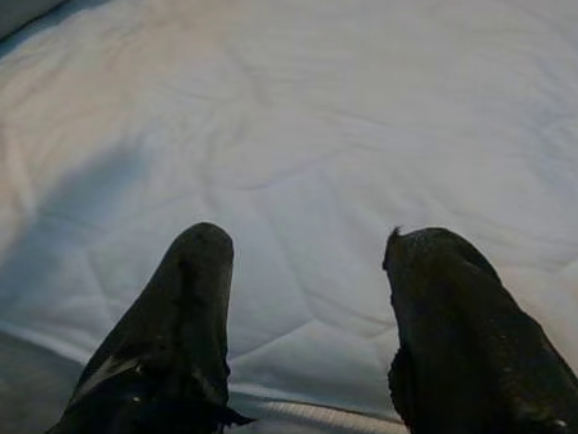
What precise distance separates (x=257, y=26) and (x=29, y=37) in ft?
0.725

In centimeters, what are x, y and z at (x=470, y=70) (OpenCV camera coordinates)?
(16.0, -13.0, 45.8)

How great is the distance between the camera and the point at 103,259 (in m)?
0.339

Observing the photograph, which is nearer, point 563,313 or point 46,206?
point 563,313

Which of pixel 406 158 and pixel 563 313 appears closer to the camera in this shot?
pixel 563 313

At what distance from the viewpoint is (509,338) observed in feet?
0.217

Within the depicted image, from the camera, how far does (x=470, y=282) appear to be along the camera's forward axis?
0.251ft

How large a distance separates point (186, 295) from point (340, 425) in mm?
305

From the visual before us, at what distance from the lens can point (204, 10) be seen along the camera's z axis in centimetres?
54.1

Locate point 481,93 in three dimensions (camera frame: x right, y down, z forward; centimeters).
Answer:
(16.1, -10.3, 43.3)

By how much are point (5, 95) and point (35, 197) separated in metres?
0.123

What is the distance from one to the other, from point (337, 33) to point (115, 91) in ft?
0.732

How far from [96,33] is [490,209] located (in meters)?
0.395

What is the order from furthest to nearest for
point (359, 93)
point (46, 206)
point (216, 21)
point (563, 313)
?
point (216, 21), point (359, 93), point (46, 206), point (563, 313)

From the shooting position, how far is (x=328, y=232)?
0.339 meters

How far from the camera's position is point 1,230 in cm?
35.5

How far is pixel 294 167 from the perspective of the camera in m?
0.371

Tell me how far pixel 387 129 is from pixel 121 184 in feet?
0.666

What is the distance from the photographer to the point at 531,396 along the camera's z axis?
0.059 m

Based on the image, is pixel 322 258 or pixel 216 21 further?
pixel 216 21

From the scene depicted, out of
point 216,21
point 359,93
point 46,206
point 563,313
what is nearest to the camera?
point 563,313

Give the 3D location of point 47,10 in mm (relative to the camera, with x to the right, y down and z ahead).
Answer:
(-248, -212, 516)

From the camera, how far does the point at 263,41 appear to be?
49.4 cm
